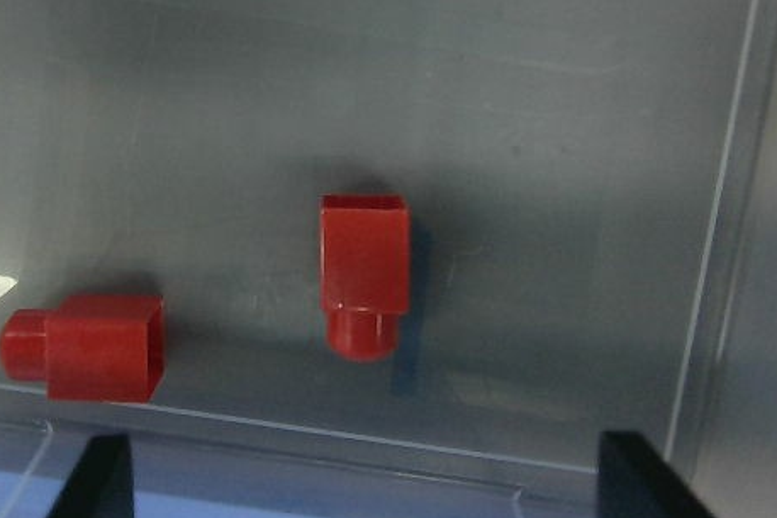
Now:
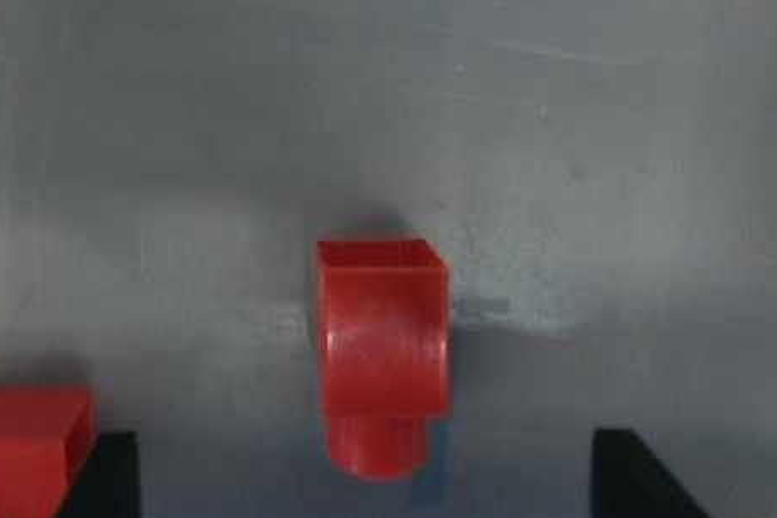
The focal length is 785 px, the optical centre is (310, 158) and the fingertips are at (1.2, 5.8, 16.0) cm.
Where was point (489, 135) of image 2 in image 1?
[450, 121]
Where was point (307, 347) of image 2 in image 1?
[315, 272]
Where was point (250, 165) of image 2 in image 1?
[276, 142]
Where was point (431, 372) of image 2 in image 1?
[399, 281]
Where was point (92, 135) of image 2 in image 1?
[166, 119]
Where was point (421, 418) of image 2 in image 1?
[392, 314]
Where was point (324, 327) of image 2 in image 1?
[323, 250]
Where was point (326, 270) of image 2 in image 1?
[325, 211]
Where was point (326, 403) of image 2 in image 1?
[324, 302]
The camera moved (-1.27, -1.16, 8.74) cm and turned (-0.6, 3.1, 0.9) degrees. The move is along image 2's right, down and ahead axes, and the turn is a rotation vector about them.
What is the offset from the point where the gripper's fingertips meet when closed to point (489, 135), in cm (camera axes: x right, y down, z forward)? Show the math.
Same point in image 1: (450, 121)
Lens distortion: small
Corrected for the turn = (450, 121) rotated by (0.6, -3.1, -0.9) degrees = (406, 111)
Disparity in x = 406 - 489 = -83 px
Pixels from centre = 406 - 310 = 96 px
Depth = (focal length * move right - pixels from centre * move ahead) / disparity = (785 * (-1.27) - 96 * 8.74) / (-83) = (-996.95 - 839.04) / (-83) = -1835.99 / (-83) = 22.1 cm
Right of the camera = (x - centre x) * depth / focal length = (489 - 310) * 22.1 / 785 = 5.0 cm
Down from the camera = (y - centre y) * depth / focal length = (135 - 158) * 22.1 / 785 = -0.6 cm
Offset = (right, down, depth) - fingertips = (5.0, -0.6, 22.1) - (1.2, 5.8, 16.0) = (3.8, -6.4, 6.1) cm
Between the fingers? no
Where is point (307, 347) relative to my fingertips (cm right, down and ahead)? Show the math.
Same point in image 1: (315, 272)
Lens distortion: small
Corrected for the turn = (315, 272) rotated by (0.6, -3.1, -0.9) degrees = (274, 264)
Disparity in y = 264 - 347 = -83 px
Pixels from centre = 264 - 158 = 106 px
Depth = (focal length * move down - pixels from centre * move ahead) / disparity = (785 * (-1.16) - 106 * 8.74) / (-83) = (-910.6 - 926.44) / (-83) = -1837.04 / (-83) = 22.1 cm
Right of the camera = (x - centre x) * depth / focal length = (307 - 310) * 22.1 / 785 = -0.1 cm
Down from the camera = (y - centre y) * depth / focal length = (347 - 158) * 22.1 / 785 = 5.3 cm
Offset = (right, down, depth) - fingertips = (-0.1, 5.3, 22.1) - (1.2, 5.8, 16.0) = (-1.3, -0.5, 6.1) cm
Between the fingers? no
